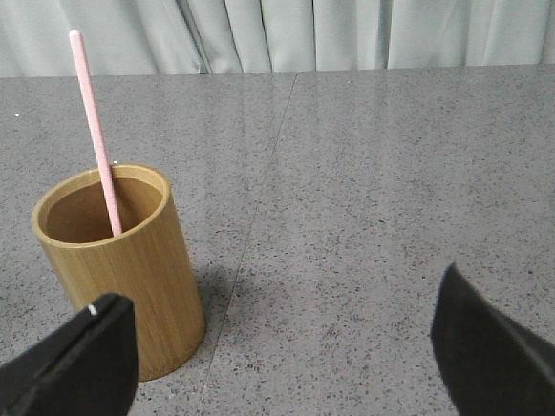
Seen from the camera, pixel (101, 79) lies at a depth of 31 inches.
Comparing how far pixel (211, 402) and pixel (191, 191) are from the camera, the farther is pixel (191, 191).
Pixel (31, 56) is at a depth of 31 inches.
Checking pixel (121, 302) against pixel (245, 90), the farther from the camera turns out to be pixel (245, 90).
